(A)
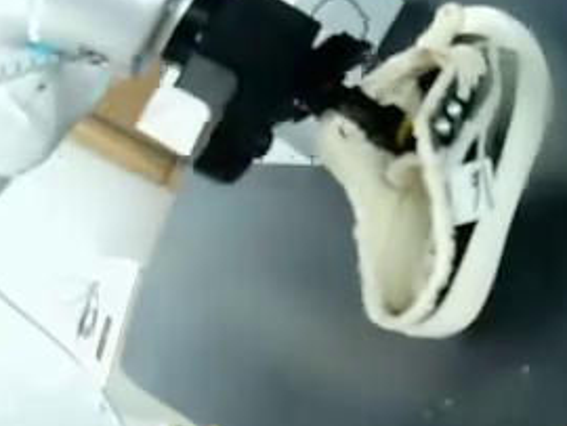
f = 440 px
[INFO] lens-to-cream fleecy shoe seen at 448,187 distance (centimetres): 22.3
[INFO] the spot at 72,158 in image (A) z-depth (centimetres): 146.5
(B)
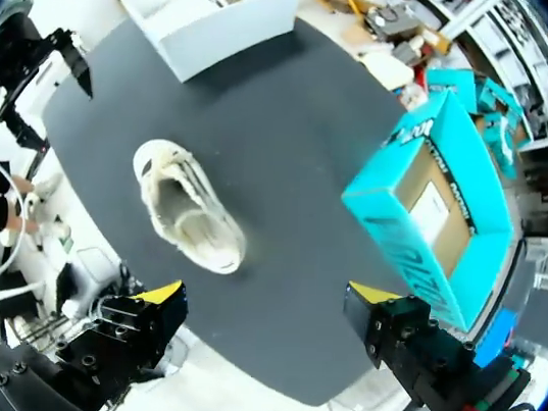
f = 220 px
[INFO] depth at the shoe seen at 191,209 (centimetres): 28.8
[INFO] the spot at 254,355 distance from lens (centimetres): 36.1
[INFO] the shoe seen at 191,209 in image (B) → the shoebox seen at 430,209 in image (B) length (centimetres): 49.7
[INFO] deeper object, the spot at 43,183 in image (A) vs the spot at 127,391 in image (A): spot at 43,183 in image (A)
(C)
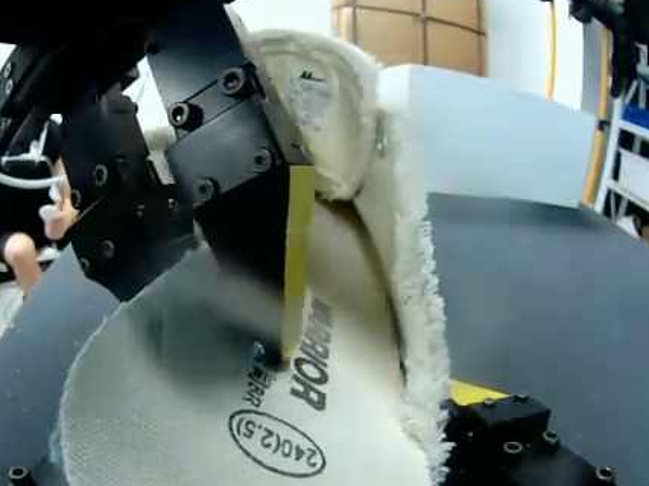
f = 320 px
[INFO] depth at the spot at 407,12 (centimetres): 120.0
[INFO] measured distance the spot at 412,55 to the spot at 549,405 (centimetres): 156.3
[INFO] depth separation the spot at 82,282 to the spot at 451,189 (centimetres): 17.9
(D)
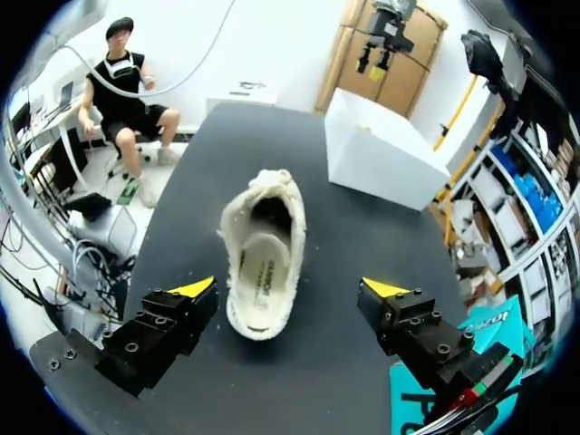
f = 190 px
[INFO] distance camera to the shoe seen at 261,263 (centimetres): 24.3
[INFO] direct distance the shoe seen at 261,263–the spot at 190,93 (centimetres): 166.8
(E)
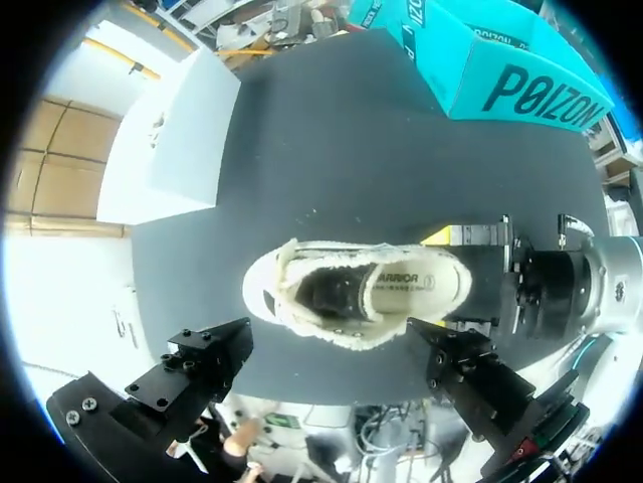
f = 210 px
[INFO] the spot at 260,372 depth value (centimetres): 29.1
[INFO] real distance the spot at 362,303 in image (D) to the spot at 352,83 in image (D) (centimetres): 149.1
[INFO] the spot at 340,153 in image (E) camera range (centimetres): 26.7
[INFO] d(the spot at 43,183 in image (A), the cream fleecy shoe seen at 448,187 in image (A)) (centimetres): 152.3
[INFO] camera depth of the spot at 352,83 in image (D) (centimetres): 111.2
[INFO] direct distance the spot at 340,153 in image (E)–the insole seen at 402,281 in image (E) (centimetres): 18.2
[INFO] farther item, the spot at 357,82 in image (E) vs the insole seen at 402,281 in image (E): spot at 357,82 in image (E)
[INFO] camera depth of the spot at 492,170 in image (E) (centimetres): 21.1
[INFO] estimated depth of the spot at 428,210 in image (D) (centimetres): 46.9
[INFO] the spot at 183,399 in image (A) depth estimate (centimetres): 54.7
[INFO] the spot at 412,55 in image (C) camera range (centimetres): 129.6
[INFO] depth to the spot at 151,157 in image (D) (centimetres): 131.3
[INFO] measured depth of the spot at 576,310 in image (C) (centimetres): 16.3
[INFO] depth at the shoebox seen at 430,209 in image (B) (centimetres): 41.1
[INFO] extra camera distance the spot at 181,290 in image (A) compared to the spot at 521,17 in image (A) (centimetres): 26.2
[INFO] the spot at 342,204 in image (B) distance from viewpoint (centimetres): 38.8
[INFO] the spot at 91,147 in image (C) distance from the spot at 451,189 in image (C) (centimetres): 36.3
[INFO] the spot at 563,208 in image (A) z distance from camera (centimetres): 28.2
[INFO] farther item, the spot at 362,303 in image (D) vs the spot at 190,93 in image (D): spot at 190,93 in image (D)
